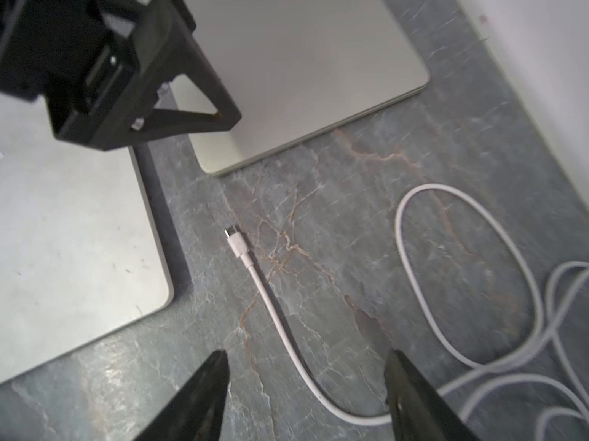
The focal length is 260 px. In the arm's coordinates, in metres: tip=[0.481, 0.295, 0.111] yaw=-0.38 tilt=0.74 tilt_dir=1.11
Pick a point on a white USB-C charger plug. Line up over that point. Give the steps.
White USB-C charger plug: at (238, 243)
Going straight down, the gripper lands at: (295, 334)
Offset right in the image ≈ -0.044 m
Offset up in the image ≈ 0.061 m
Image right, in the arm's axes = (cos(yaw), sin(yaw)) = (cos(-0.38), sin(-0.38)) = (0.929, -0.371)
Image up, in the arm's axes = (-sin(yaw), cos(yaw)) = (0.371, 0.929)
Move = offset right × image right + offset up × image up = -0.044 × (0.929, -0.371) + 0.061 × (0.371, 0.929) = (-0.018, 0.073) m
Goal = tip + move = (0.481, 0.295) + (-0.018, 0.073) = (0.463, 0.368) m
Distance to move = √((-0.018)² + 0.073²) = 0.075 m
Lined up to begin with (within 0.02 m)? 0.075 ≥ 0.02, so no
